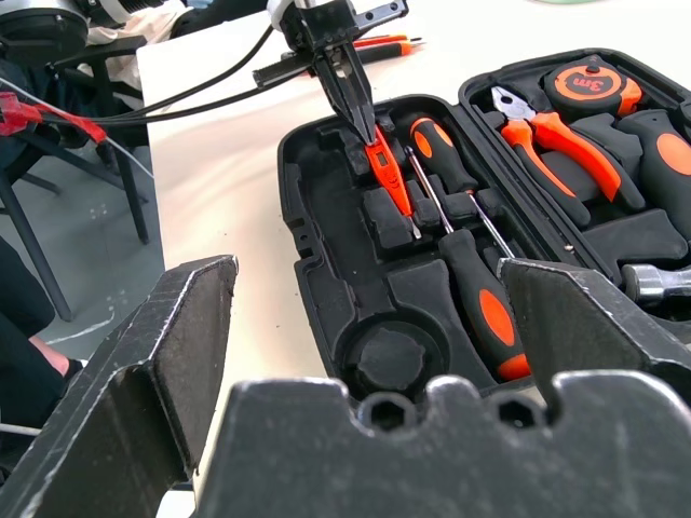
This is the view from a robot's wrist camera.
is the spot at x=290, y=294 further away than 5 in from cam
Yep

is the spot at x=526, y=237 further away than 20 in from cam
Nope

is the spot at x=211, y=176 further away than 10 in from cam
Yep

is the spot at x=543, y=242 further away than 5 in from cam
Yep

